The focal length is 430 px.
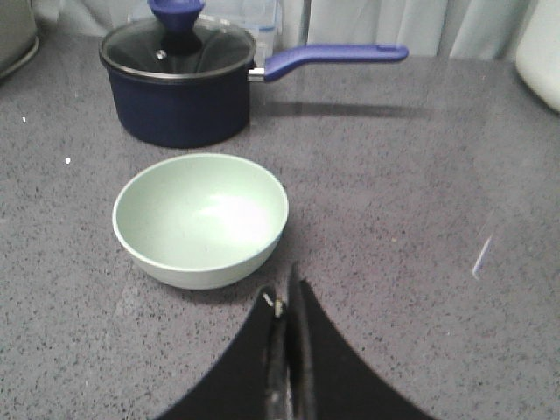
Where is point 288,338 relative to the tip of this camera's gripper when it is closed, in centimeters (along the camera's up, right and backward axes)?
(0.1, 0.0, 2.2)

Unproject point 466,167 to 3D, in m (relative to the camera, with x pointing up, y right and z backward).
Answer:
(0.036, 0.199, -0.467)

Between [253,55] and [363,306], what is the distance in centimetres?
28.4

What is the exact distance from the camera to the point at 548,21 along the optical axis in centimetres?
53.3

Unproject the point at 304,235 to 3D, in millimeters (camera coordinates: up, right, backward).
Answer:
(-32, 20, -385)

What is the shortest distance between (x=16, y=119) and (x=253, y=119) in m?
0.278

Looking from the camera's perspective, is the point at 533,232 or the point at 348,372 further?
the point at 533,232

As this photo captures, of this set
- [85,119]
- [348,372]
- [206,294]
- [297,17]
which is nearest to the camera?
[348,372]

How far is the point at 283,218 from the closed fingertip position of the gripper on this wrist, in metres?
0.207

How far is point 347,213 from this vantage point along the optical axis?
1.338 feet

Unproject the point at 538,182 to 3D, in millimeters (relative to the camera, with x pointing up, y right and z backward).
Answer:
(19, 268, -453)

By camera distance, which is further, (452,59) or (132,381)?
(452,59)

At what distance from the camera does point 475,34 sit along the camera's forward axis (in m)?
0.658

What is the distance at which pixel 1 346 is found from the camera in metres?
0.298

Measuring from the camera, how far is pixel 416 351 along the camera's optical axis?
1.001 ft

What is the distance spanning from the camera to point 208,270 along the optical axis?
11.09 inches

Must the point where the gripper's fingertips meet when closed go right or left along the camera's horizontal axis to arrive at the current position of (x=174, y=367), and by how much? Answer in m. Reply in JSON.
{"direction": "left", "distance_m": 0.074}

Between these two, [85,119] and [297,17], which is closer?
[85,119]

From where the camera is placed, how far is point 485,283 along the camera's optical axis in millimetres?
352

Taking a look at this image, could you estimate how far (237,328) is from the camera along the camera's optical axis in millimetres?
314

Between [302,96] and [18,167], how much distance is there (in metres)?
0.341

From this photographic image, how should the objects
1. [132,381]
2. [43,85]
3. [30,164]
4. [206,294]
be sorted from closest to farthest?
[132,381]
[206,294]
[30,164]
[43,85]

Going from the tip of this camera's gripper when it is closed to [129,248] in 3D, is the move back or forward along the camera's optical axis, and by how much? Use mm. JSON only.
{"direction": "forward", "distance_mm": 176}

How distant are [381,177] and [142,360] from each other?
287mm

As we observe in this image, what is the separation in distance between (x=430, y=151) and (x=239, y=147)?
8.54 inches

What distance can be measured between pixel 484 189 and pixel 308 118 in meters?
0.217

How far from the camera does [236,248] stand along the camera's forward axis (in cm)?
36.9
